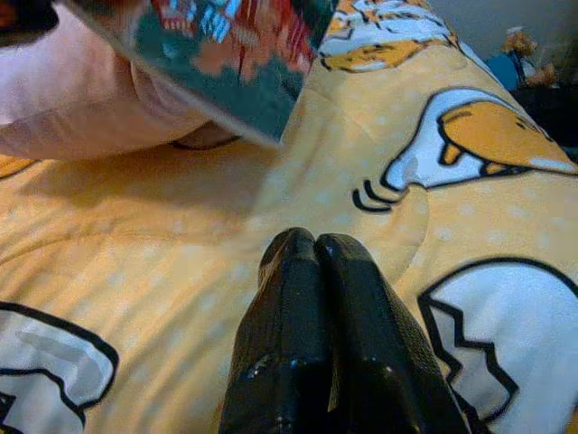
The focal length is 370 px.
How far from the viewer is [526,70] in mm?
1067

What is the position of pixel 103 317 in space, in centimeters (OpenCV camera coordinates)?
(-12.1, 6.4, 23.8)

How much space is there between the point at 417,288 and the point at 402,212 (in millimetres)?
59

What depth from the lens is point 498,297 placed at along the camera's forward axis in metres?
0.214

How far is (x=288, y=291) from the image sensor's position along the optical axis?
6.7 cm

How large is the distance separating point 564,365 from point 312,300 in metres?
0.212

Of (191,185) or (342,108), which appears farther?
(342,108)

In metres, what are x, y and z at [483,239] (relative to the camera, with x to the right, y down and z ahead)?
(0.125, 0.013, 0.236)

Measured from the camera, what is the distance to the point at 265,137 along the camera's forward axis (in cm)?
23.7

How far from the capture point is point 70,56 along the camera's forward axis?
245mm

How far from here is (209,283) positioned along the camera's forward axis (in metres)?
0.241

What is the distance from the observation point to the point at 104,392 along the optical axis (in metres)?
0.223

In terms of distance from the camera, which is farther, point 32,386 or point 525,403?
point 32,386

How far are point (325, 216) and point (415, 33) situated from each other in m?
0.426

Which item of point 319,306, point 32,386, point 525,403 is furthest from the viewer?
point 32,386

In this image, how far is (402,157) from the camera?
301 mm

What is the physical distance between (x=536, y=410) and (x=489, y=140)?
0.202m

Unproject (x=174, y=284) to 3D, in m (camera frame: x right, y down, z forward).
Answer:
(-0.076, 0.043, 0.244)

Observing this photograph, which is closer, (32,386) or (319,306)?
(319,306)

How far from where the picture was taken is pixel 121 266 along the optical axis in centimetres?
25.8

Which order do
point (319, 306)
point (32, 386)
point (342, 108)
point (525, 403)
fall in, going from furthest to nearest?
point (342, 108)
point (32, 386)
point (525, 403)
point (319, 306)

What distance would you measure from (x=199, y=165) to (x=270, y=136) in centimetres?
9.6

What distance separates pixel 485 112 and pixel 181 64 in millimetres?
283
